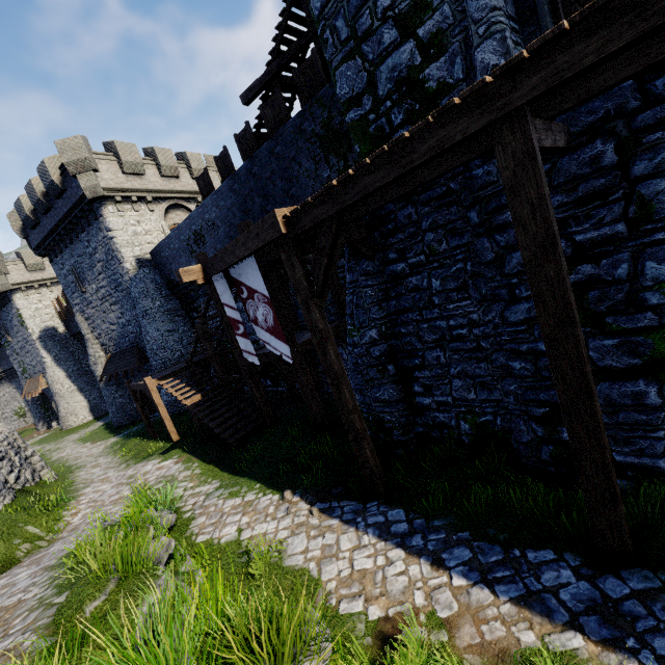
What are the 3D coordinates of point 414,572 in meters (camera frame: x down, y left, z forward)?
(3.61, -1.23, 5.01)

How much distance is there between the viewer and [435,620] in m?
4.27

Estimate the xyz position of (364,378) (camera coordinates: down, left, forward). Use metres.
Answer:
(1.15, -0.79, 8.28)

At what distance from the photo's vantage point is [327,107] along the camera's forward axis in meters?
10.1

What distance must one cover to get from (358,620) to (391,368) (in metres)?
4.64

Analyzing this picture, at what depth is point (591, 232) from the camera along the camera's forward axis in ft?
16.1

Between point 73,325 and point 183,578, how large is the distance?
36399 mm

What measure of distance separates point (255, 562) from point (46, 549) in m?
7.58

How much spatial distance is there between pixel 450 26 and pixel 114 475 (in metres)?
18.1

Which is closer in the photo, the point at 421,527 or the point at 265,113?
the point at 421,527

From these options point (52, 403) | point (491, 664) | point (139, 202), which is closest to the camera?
point (491, 664)

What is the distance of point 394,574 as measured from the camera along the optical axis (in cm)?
508

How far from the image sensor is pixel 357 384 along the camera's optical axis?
8.62 metres

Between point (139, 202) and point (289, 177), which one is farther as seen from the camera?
point (139, 202)

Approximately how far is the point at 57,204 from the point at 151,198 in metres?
5.51

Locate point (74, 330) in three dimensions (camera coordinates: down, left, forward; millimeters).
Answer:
(-154, 25554, 32906)

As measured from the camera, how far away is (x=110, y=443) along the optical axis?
818 inches

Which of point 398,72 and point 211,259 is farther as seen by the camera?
point 211,259

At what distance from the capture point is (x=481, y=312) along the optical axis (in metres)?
6.37

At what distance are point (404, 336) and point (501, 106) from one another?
4.97m

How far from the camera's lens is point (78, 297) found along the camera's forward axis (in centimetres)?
2442

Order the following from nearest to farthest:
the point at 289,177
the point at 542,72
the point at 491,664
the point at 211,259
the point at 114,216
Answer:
the point at 542,72 → the point at 491,664 → the point at 211,259 → the point at 289,177 → the point at 114,216

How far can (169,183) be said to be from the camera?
2289 centimetres
